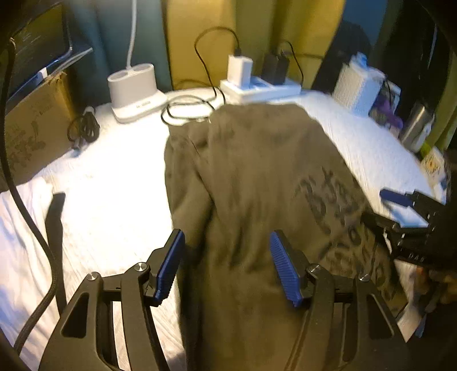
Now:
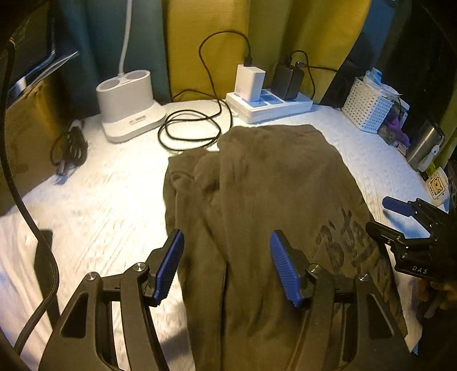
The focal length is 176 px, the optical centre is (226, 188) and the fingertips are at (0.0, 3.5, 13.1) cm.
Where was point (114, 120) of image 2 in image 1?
[122, 105]
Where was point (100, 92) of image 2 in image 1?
[111, 81]
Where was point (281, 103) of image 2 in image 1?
[270, 87]
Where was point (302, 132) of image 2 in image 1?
[285, 108]
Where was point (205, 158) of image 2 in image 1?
[197, 125]
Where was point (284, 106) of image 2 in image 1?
[272, 90]
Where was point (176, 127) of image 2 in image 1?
[177, 109]
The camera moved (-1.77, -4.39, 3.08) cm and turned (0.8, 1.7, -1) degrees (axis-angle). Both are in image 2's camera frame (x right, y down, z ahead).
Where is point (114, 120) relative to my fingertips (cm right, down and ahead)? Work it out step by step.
Same point in image 1: (122, 105)
Lens distortion: too large to triangulate
Depth by eye: about 21.7 cm
Right of the camera: about -17.5 cm
Down from the camera: about -10.6 cm
From the fingertips = (right, down, depth) - fingertips = (-17.5, -10.6, 21.7) - (0.0, 3.5, 13.1) = (-17.5, -14.1, 8.6) cm
Between the fingers? no
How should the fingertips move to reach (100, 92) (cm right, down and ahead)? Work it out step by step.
Same point in image 1: (111, 81)
Lens distortion: too large to triangulate
Depth by eye: about 17.4 cm
Right of the camera: about -18.0 cm
Down from the camera: about -13.8 cm
From the fingertips = (right, down, depth) - fingertips = (-18.0, -13.8, 17.4) - (0.0, 3.5, 13.1) = (-18.0, -17.3, 4.3) cm
Between the fingers? no
